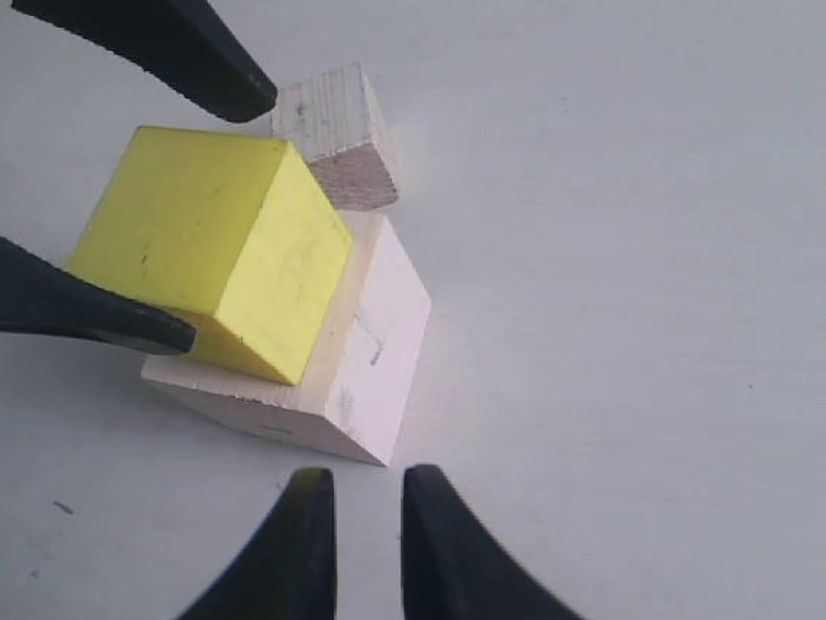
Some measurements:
### If the photo is revealed on screen with an upward wipe, which of the yellow cube at (214, 228) or the smallest tan cube at (327, 115) shows up first?
[A] the smallest tan cube
[B] the yellow cube
B

### If the yellow cube at (214, 228) were knocked straight sideways toward the closer of the photo's left and right edges, which edge would it head for, right or left?
[A] left
[B] right
A

### If the large pale wooden cube at (347, 405) slid steadily rightward across the picture while the yellow cube at (214, 228) stayed put, would their side-to-side gap shrink at first?
[A] yes
[B] no
B

